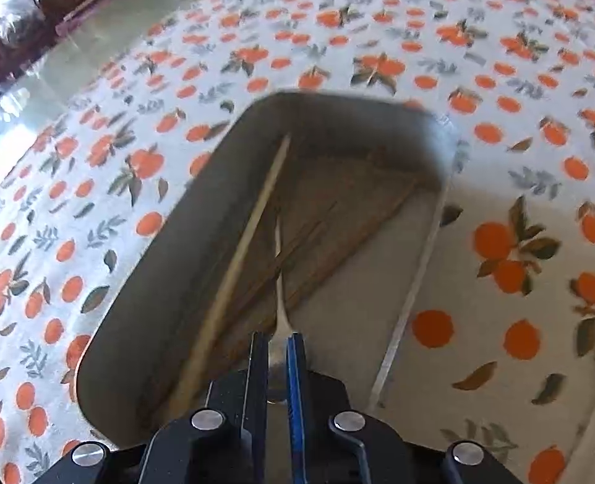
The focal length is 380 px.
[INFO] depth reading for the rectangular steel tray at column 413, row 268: 19.8 cm.
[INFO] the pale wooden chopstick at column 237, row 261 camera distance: 21.9 cm.
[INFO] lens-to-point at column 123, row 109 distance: 36.1 cm.
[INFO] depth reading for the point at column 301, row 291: 20.4 cm.
